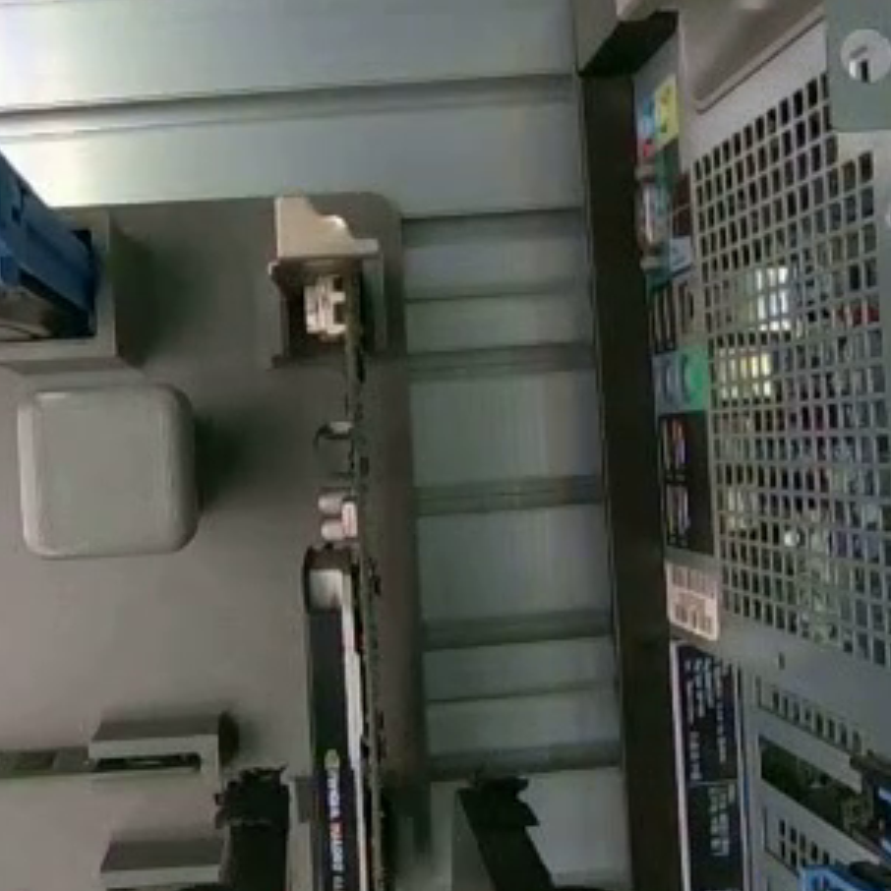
- Is it true that the pillar is anywhere but the left half of the image?
A. no
B. yes
- A. no
- Counting sideways only, which of the pillar or the gpu sits farther from the right side of the frame?
A. the gpu
B. the pillar
- B. the pillar
